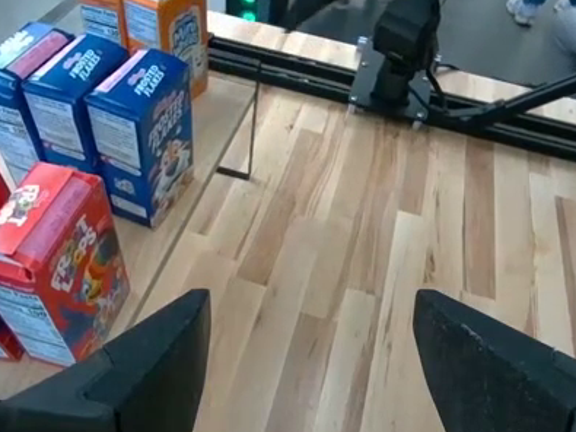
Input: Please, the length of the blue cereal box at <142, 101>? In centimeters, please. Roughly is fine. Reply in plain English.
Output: The physical length of the blue cereal box at <142, 101> comes to roughly 13 centimeters.
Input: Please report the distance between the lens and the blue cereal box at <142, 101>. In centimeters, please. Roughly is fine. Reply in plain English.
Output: The blue cereal box at <142, 101> sits 31 centimeters from the camera.
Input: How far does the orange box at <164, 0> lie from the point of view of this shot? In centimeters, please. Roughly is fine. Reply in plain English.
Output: From the viewpoint of this photo, the orange box at <164, 0> is 40 centimeters away.
